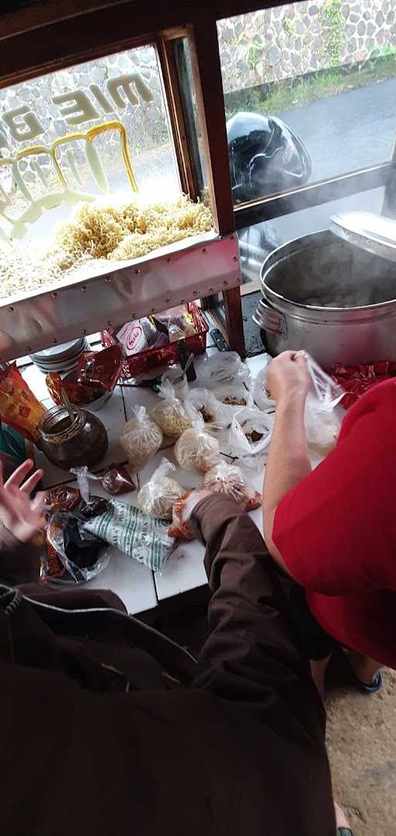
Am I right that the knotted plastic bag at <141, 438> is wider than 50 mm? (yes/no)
yes

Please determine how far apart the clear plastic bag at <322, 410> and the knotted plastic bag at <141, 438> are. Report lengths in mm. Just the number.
383

